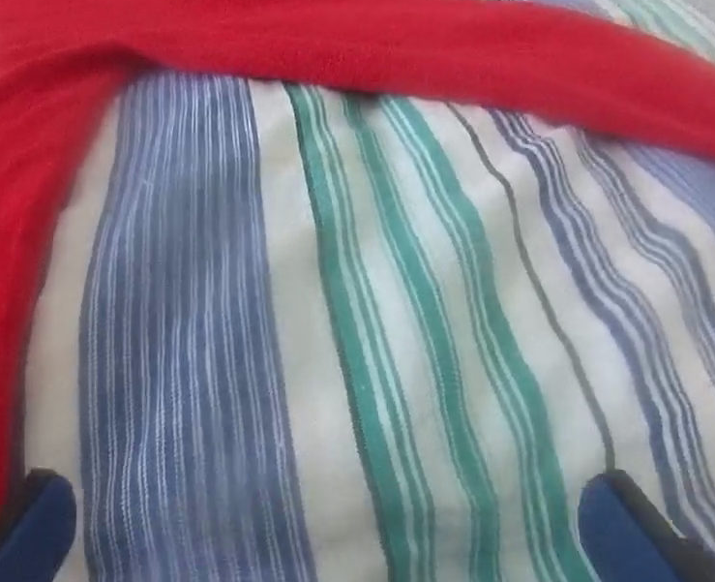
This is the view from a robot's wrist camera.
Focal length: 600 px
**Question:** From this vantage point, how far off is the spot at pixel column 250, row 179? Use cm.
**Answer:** 18.5 centimeters.

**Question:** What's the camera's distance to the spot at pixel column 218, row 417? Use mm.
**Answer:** 134 millimeters.

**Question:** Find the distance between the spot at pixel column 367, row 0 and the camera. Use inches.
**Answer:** 10.8 inches.

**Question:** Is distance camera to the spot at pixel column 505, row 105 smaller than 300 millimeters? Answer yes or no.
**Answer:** Yes.

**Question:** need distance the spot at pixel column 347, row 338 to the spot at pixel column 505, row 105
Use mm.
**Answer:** 126 millimeters.

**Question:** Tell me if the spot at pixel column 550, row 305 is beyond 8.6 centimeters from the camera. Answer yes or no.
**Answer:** Yes.

